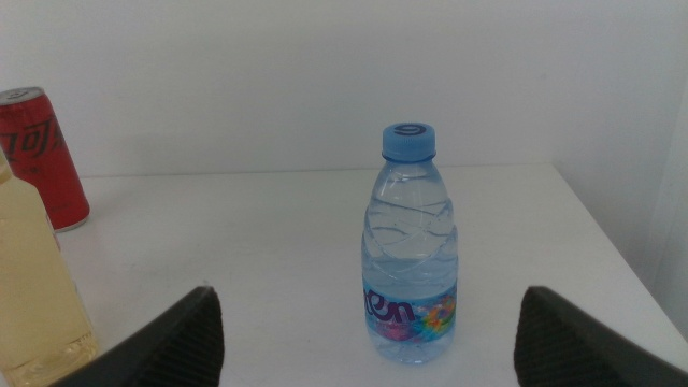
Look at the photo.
In this image, the tea bottle at column 31, row 285 sits on the gripper's left.
The forward offset of the tea bottle at column 31, row 285 from the gripper's fingertips along the gripper's axis is 6.8 in.
